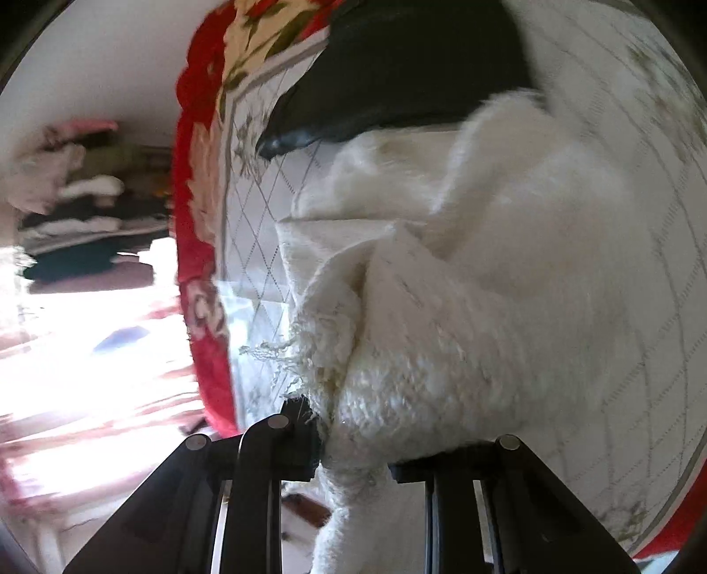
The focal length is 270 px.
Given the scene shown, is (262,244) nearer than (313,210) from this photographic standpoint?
No

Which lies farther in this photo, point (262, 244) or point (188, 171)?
point (188, 171)

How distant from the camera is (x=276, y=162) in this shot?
1.353 ft

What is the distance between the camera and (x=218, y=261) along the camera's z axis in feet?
1.936

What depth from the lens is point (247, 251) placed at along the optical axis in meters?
0.506

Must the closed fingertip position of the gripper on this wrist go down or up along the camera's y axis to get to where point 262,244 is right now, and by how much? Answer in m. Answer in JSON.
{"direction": "up", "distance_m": 0.141}

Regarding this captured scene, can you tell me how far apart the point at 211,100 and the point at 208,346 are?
70.9 cm

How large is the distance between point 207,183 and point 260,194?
25.0cm

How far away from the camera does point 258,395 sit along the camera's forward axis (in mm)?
591

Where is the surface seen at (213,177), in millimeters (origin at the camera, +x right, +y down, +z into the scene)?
(-329, -302, 555)

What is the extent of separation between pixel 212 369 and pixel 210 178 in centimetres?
53.7

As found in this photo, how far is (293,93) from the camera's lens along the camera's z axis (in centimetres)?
27.7

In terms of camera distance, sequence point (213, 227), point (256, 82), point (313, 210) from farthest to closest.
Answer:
point (213, 227), point (256, 82), point (313, 210)

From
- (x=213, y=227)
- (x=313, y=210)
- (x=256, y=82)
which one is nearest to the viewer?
(x=313, y=210)

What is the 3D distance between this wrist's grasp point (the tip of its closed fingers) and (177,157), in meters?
0.923

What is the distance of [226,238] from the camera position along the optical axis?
55.0 centimetres

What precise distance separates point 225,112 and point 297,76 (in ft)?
0.873

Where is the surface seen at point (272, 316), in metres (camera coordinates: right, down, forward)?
(-0.143, 0.028, 0.497)

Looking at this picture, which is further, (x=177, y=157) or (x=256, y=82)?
(x=177, y=157)

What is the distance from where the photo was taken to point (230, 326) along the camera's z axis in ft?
2.001

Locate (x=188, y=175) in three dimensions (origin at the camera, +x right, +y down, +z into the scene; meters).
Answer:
(-0.471, -0.372, 0.635)

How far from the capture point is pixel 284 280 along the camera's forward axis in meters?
0.455

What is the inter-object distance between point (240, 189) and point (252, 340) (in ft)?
1.046

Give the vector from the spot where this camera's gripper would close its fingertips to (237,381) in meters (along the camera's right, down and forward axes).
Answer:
(-0.290, 0.171, 0.518)

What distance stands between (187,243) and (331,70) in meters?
0.650

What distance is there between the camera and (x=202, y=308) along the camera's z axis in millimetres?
685
